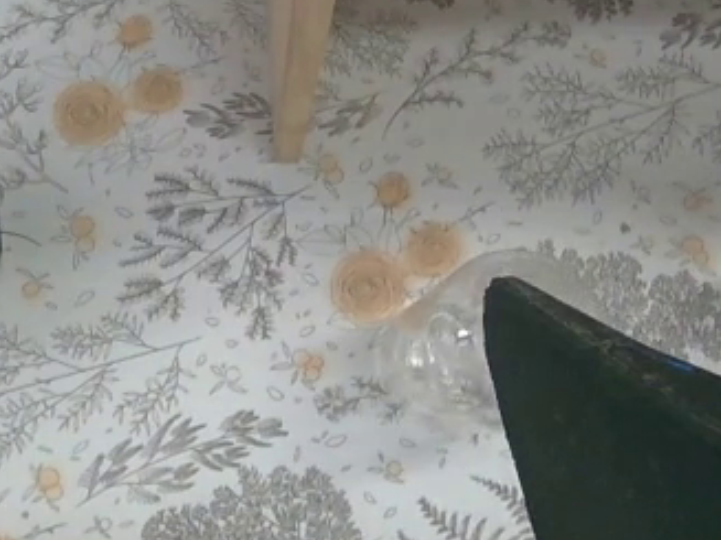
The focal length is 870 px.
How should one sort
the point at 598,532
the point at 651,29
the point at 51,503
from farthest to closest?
the point at 651,29 > the point at 51,503 > the point at 598,532

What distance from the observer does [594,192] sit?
0.49 metres

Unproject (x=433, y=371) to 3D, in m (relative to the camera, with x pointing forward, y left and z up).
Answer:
(0.434, -0.034, -0.048)

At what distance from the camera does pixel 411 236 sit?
0.48m

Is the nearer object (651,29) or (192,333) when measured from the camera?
(192,333)

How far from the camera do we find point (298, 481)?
448 millimetres

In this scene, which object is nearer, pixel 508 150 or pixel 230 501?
pixel 230 501

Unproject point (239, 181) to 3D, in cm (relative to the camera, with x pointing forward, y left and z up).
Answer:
(47.0, 6.7, 4.9)

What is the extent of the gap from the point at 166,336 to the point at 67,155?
11.5 centimetres

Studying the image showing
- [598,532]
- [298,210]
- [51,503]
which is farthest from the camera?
[298,210]

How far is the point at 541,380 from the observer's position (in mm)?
130

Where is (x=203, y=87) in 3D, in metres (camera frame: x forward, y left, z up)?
(0.477, 0.088, 0.104)

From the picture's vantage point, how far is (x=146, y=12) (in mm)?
481

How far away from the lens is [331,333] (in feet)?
1.52

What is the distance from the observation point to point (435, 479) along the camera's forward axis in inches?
17.99

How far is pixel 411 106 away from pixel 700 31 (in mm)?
177

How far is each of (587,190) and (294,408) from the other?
200mm

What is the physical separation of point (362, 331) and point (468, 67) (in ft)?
0.54

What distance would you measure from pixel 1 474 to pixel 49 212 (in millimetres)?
138

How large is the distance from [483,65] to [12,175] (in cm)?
27.4

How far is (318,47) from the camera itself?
0.32m

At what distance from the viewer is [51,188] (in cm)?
45.7

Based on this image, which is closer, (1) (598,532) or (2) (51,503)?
(1) (598,532)
